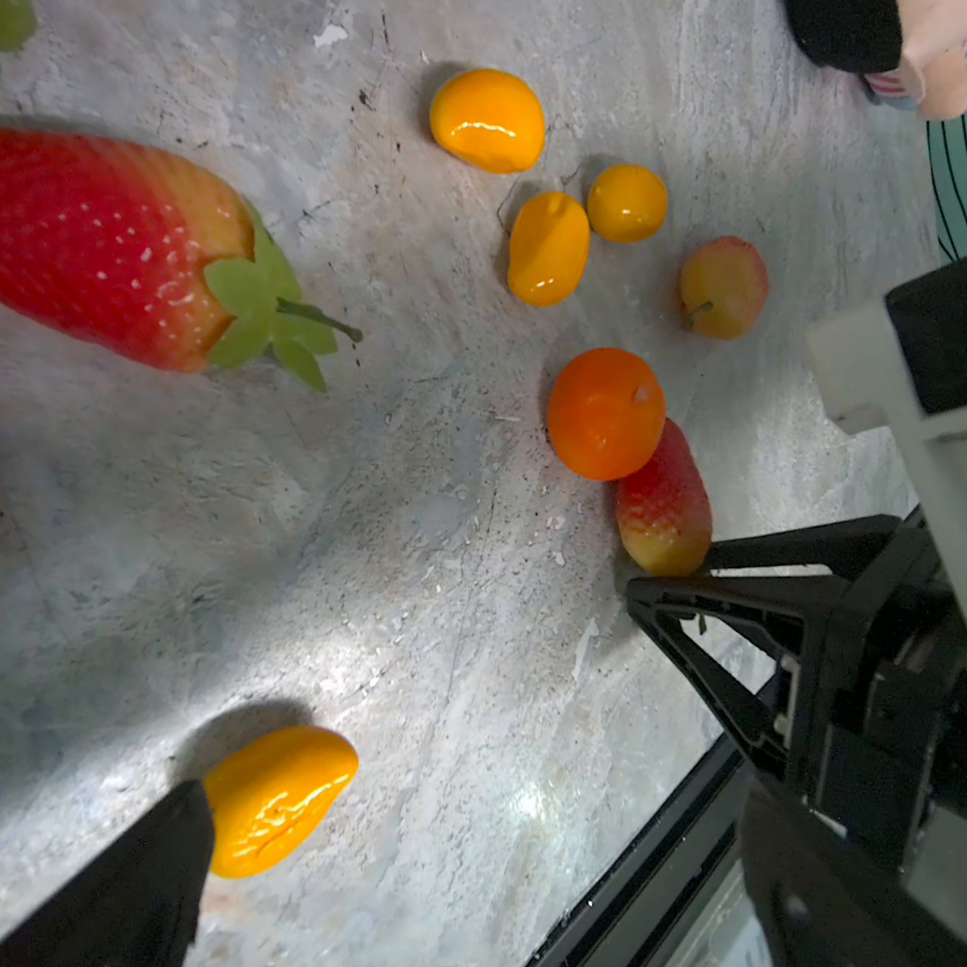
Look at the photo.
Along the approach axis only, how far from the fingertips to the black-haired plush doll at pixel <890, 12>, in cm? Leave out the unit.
28.3

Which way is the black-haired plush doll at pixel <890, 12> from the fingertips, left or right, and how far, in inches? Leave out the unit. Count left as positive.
-8.0

